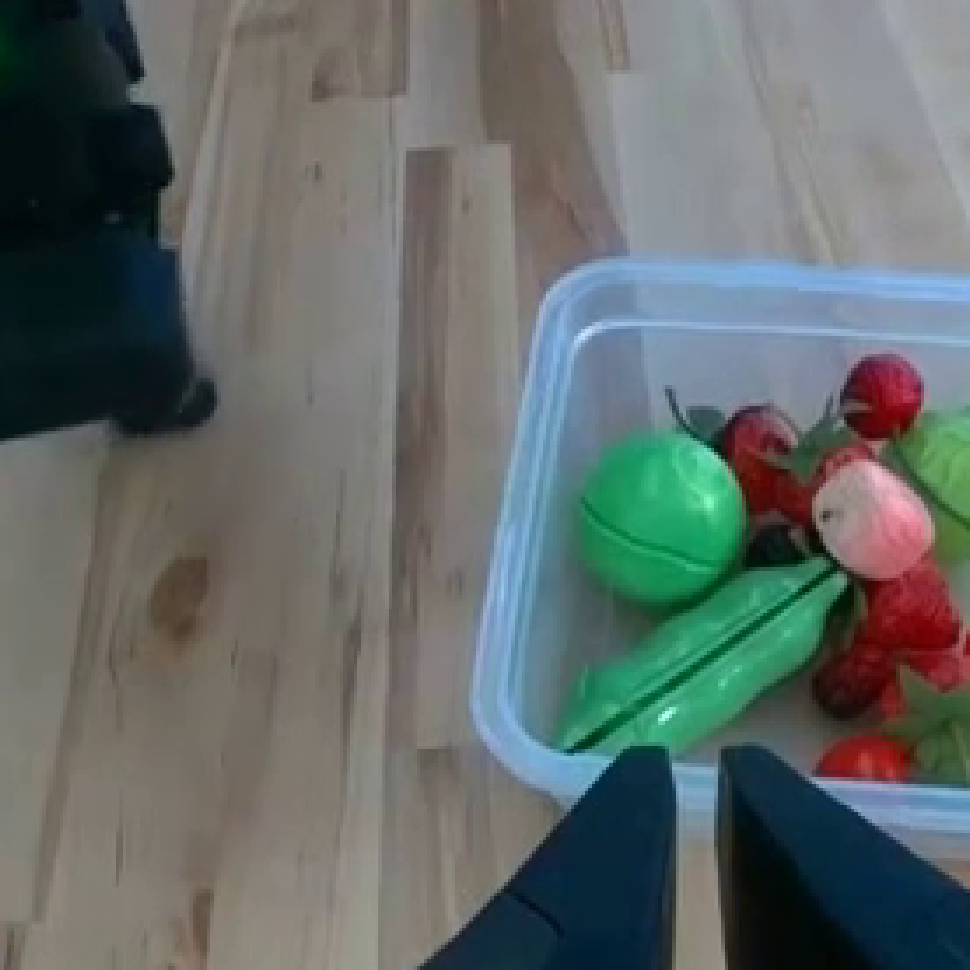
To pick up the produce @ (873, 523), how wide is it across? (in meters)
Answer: ~0.037 m
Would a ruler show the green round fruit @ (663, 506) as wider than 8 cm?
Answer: nope
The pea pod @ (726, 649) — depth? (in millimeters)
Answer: ~337 mm
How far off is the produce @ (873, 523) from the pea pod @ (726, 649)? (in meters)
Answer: ~0.057 m
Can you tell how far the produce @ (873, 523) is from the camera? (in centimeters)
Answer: ~33.2 cm
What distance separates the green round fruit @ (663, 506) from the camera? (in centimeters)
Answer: ~35.8 cm
